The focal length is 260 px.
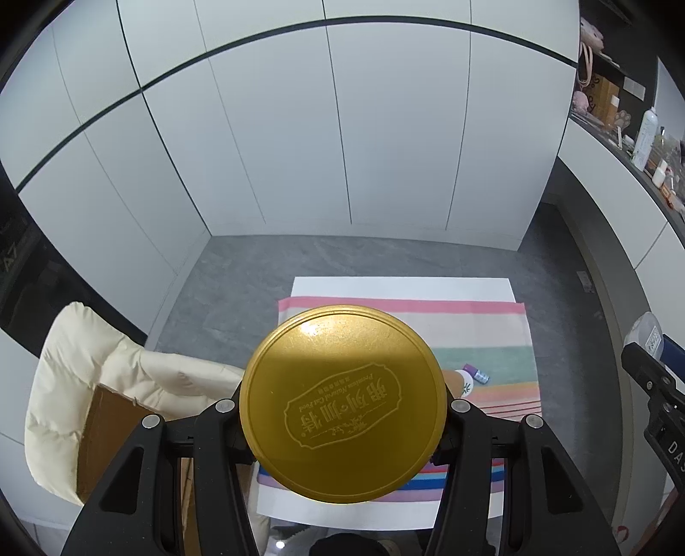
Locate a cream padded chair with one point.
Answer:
(86,355)

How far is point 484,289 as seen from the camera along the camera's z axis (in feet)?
1.866

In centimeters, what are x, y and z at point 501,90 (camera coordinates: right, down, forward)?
(56.3, -69.9, 58.8)

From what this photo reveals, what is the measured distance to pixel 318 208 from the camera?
4.059 ft

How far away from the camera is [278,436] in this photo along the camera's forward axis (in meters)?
0.062

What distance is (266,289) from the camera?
1221 millimetres

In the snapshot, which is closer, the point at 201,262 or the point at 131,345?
the point at 131,345

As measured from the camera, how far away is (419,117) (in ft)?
2.557

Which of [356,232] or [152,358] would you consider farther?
[356,232]

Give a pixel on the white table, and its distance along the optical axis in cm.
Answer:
(398,285), 60.3 cm

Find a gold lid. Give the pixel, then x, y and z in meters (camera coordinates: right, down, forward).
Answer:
[343,406], at (0.001, 0.031, 0.065)

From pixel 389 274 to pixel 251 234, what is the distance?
0.829m

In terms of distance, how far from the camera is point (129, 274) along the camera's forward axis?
35.90 inches

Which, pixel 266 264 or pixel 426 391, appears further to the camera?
pixel 266 264

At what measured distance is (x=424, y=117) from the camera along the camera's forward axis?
0.775 m

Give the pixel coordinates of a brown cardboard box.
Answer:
(99, 432)

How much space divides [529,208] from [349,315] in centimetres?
131.6

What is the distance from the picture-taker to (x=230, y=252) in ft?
4.595

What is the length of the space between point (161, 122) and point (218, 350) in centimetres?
114.5

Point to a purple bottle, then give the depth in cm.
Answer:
[476,373], 44.6 cm

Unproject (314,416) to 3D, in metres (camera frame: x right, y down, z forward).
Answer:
(-0.007, 0.034, 0.064)

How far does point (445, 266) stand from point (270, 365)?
48.78 inches
